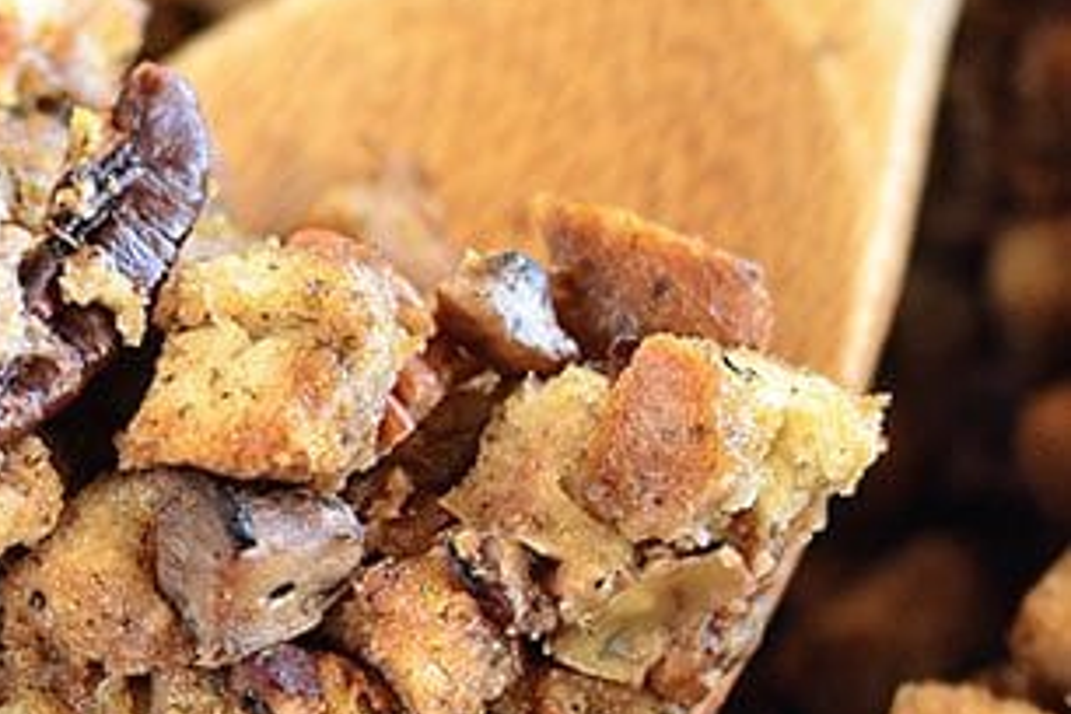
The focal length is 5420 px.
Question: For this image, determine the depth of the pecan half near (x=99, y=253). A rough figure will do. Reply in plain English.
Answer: Looks like 36cm.

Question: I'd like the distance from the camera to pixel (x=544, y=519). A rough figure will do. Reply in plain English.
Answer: Depth: 37cm.

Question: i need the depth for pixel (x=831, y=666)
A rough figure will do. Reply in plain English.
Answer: Depth: 44cm.

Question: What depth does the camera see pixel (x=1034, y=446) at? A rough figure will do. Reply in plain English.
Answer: Pixel (x=1034, y=446) sits about 44cm away.

